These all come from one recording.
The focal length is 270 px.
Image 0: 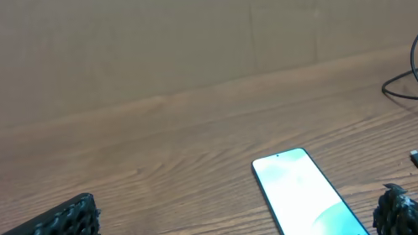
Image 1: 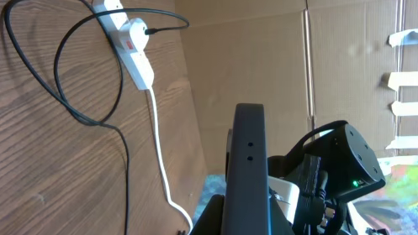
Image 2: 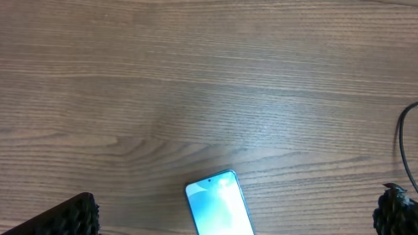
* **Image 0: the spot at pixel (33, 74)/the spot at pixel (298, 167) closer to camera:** The spot at pixel (298, 167).
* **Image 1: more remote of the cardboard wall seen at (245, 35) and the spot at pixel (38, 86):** The cardboard wall seen at (245, 35).
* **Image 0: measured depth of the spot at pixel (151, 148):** 439 mm.
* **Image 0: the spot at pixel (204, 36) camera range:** 582 mm.
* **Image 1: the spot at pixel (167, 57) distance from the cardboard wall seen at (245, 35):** 299 mm.
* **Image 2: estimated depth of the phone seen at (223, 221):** 384 mm.
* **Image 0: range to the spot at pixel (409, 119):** 375 mm.
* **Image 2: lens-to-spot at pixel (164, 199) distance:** 393 mm.
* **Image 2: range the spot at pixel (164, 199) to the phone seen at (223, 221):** 88 mm.
